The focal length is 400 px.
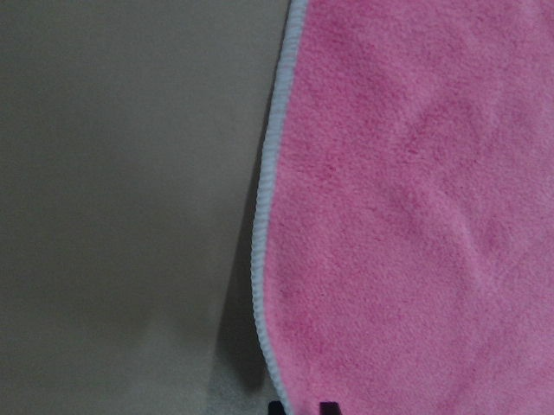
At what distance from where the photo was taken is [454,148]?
184mm

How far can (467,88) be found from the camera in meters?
0.183

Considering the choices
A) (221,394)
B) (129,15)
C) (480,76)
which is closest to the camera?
(129,15)

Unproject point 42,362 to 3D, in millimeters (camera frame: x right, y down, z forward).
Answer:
(-84, 55, 143)

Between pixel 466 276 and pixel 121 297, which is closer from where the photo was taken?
pixel 121 297

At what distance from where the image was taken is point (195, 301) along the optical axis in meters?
0.157

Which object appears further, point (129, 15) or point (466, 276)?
point (466, 276)

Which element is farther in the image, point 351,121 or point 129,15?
point 351,121

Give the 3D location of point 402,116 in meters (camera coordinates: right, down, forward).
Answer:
(0.054, -0.040, 0.173)

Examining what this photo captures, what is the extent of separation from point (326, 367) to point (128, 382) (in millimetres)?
81

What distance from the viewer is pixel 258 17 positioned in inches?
5.98

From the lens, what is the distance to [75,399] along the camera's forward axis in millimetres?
148

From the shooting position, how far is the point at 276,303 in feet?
0.539

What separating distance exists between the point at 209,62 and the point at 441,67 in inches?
4.02

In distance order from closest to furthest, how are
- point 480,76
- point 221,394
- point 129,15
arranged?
point 129,15
point 221,394
point 480,76

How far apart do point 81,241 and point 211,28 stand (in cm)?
9.0

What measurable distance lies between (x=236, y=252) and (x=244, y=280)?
0.012 meters

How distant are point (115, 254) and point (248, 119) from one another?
7.1 cm

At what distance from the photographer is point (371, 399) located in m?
0.185

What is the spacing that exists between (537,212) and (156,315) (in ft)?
0.626

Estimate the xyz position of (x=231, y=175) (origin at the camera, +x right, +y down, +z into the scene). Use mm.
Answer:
(-18, -13, 156)

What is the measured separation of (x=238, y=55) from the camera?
0.151 meters

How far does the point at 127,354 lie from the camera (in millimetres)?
152
